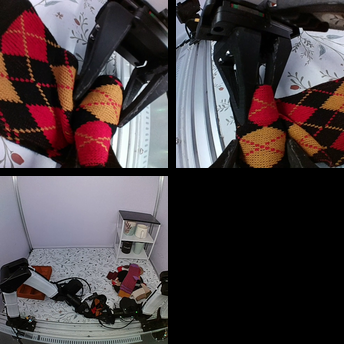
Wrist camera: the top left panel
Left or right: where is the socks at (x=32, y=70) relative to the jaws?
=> Left.
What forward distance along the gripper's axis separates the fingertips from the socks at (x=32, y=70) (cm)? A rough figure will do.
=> Approximately 1 centimeter.
